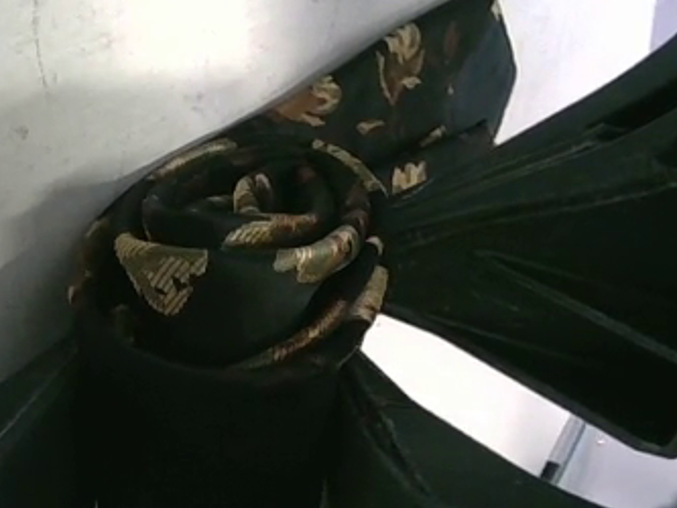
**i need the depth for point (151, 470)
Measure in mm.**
about 117 mm

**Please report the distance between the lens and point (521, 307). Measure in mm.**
about 171 mm

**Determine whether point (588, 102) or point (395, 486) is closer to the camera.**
point (395, 486)

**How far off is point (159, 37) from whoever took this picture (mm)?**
about 148 mm

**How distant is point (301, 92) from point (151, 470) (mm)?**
about 105 mm

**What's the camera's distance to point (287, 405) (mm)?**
about 114 mm

